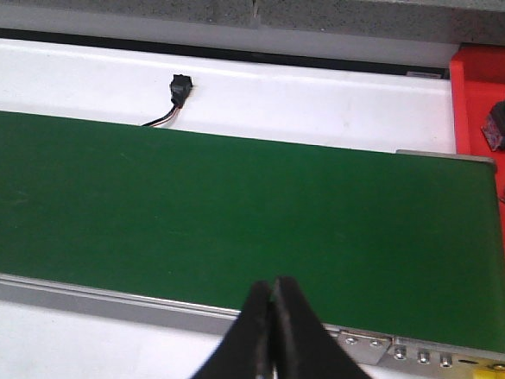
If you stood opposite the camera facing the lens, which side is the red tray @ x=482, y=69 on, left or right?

left

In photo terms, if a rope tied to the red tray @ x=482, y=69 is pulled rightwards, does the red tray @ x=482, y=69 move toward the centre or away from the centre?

away from the centre

